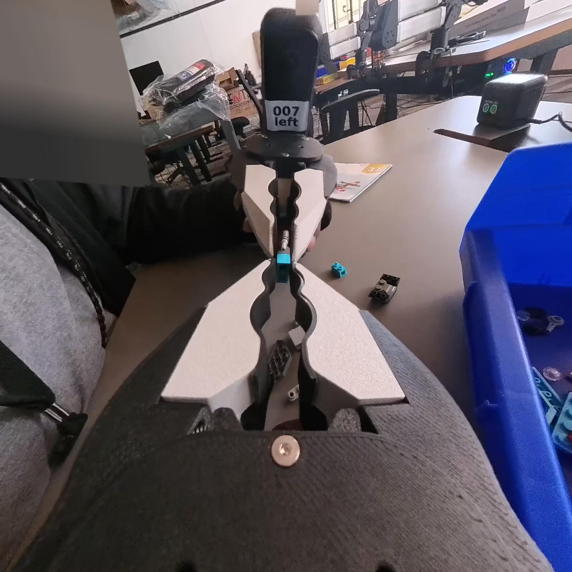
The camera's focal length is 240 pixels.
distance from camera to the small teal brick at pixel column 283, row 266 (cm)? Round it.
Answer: It's 14 centimetres away.
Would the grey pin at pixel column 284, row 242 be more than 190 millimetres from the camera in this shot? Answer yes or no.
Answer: no
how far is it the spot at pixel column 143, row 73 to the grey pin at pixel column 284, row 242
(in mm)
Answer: ~4433 millimetres
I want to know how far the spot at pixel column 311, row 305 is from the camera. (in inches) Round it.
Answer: Roughly 4 inches from the viewpoint.
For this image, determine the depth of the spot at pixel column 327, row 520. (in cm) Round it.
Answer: 4 centimetres from the camera.
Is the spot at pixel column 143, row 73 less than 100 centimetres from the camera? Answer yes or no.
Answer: no
